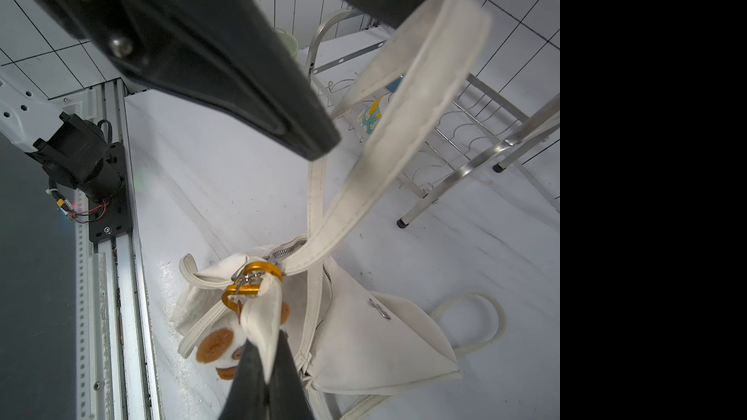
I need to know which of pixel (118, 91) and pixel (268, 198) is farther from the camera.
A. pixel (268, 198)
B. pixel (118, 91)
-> B
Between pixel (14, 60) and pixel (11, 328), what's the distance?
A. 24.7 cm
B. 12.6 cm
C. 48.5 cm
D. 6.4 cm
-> C
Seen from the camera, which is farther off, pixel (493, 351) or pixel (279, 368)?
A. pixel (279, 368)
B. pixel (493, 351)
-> B
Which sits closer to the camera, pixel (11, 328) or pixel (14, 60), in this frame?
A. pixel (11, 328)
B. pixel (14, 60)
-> A
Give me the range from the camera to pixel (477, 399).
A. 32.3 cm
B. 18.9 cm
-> A
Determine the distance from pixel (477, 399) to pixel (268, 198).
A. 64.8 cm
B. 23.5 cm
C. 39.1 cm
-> C
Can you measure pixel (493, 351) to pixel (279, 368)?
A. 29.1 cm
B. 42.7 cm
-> B
